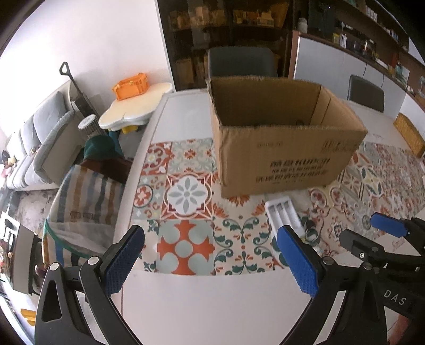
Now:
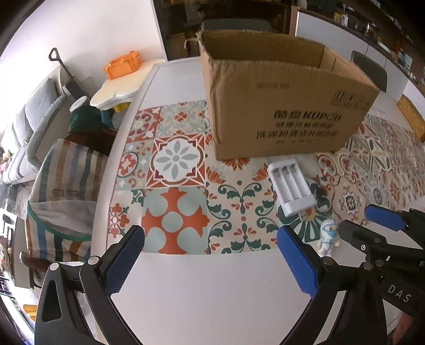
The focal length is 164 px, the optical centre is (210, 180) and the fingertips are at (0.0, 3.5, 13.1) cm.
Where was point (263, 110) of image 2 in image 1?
[261, 162]
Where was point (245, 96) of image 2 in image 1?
[247, 153]
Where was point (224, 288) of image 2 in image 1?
[226, 302]
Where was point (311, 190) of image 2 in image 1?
[301, 223]
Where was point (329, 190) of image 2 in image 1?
[318, 221]
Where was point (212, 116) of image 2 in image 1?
[219, 167]
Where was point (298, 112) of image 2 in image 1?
[291, 161]
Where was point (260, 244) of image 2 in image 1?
[256, 267]
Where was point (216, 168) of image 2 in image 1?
[221, 204]
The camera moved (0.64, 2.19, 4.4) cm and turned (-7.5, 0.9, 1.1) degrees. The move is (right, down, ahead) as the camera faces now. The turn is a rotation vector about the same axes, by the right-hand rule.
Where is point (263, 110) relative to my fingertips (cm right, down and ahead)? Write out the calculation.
Match in image 1: (261, 162)
Lens distortion: too large to triangulate
Depth ≈ 14.9 cm
Right of the camera ≈ 5.3 cm
Down from the camera ≈ -7.1 cm
From the fingertips = (right, down, depth) - fingertips = (5.3, -7.1, 14.9) - (0.0, 3.5, 13.1) = (5.3, -10.6, 1.8) cm
Between the fingers? no
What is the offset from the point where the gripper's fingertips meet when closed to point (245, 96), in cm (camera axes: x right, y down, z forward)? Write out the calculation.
Match in image 1: (247, 153)
Lens distortion: too large to triangulate
Depth ≈ 13.3 cm
Right of the camera ≈ 3.2 cm
Down from the camera ≈ -7.7 cm
From the fingertips = (right, down, depth) - fingertips = (3.2, -7.7, 13.3) - (0.0, 3.5, 13.1) = (3.2, -11.2, 0.2) cm
Between the fingers? no
